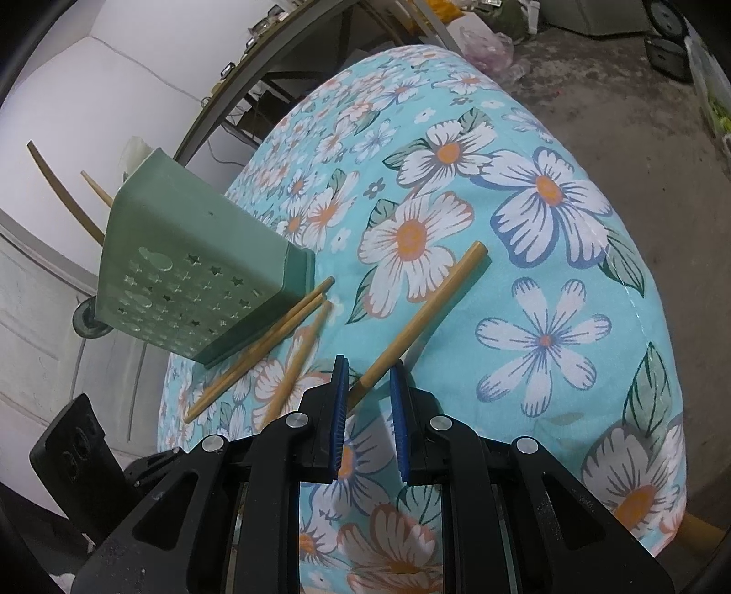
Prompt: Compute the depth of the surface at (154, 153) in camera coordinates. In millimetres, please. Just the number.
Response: 110

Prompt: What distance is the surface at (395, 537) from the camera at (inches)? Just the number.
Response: 3

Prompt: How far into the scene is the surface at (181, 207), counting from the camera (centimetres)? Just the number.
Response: 12

